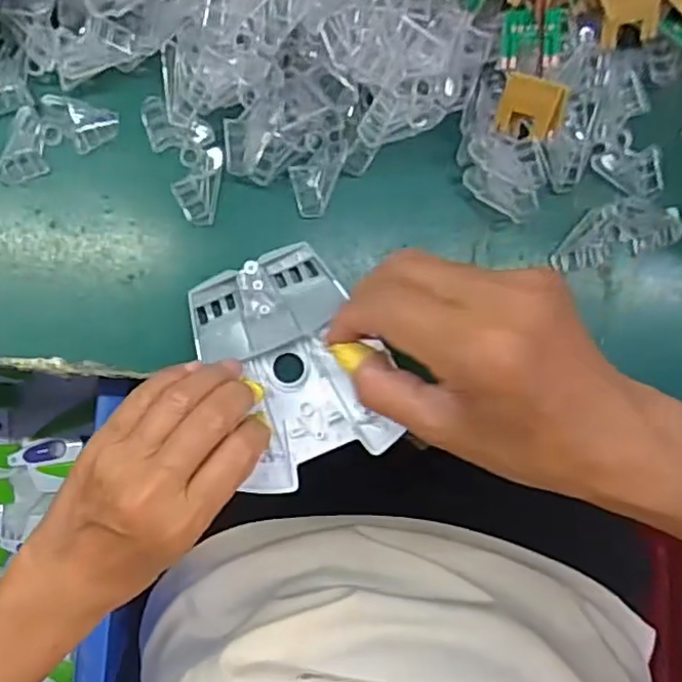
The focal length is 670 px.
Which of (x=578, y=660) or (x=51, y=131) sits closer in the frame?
(x=51, y=131)

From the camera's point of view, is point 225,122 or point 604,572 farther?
point 604,572

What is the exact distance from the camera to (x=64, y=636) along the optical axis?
282 millimetres

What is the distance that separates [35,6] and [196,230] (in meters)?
0.124

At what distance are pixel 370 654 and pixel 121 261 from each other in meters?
0.255

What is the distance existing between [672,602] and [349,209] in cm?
88.9

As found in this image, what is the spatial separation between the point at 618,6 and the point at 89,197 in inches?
10.71

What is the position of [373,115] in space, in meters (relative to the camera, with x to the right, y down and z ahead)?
(0.011, -0.101, 0.327)

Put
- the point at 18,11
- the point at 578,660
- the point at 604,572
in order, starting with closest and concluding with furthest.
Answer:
the point at 18,11 < the point at 578,660 < the point at 604,572

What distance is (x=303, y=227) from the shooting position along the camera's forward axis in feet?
1.156

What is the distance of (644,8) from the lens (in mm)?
368

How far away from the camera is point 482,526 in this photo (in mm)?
1079

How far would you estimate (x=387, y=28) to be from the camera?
31.6cm

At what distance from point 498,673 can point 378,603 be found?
0.074 m

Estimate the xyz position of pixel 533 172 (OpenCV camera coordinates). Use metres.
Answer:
(0.090, -0.079, 0.360)

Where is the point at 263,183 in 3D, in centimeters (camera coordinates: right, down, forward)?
(-4.2, -7.8, 34.7)

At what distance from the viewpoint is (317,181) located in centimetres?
35.1

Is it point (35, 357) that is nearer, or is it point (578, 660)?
point (35, 357)

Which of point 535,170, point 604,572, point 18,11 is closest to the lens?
point 18,11

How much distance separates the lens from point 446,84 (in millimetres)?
334

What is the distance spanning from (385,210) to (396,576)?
23.1 centimetres

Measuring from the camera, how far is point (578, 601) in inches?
18.00

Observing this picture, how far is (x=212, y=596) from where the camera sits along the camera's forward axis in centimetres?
42.6
